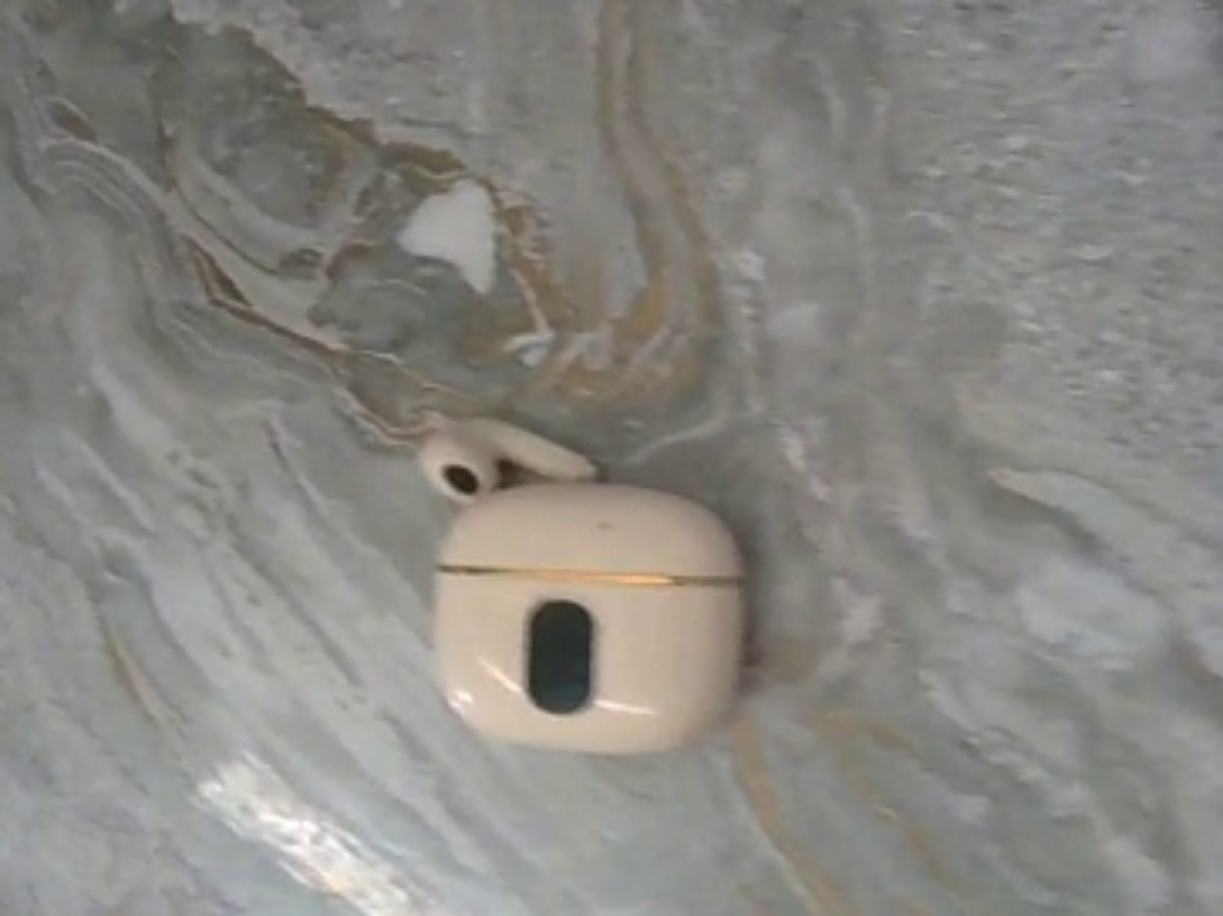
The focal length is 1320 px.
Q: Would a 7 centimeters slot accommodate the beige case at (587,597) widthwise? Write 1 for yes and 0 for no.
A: 1
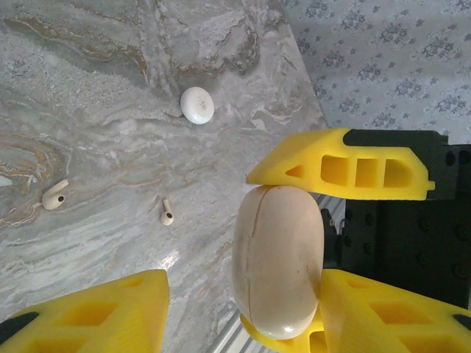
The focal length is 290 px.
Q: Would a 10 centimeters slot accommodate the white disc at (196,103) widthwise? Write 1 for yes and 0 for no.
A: 1
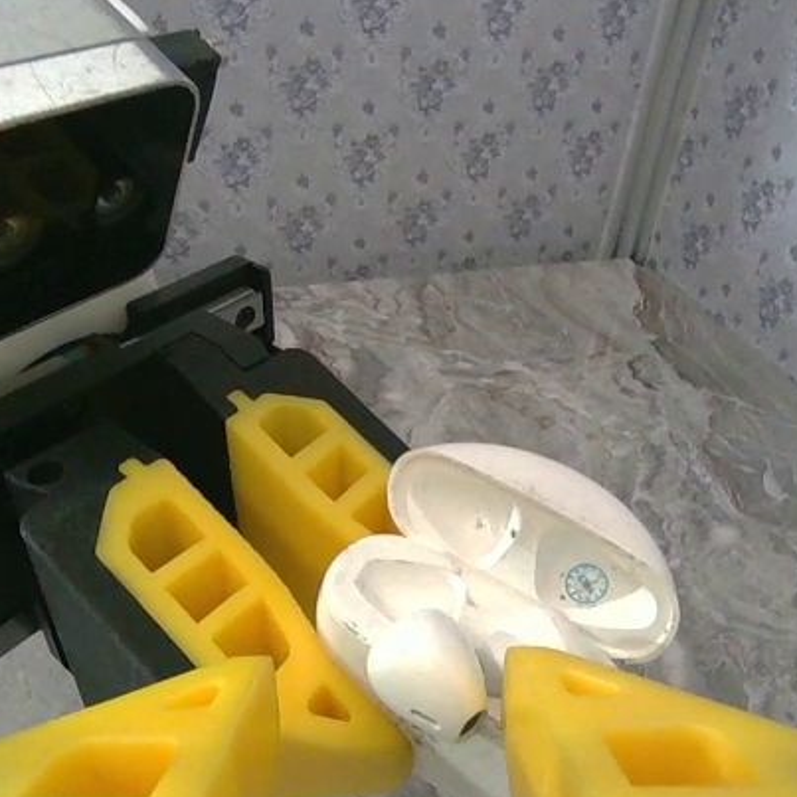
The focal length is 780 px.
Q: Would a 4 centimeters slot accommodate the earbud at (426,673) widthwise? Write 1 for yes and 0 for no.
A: 1
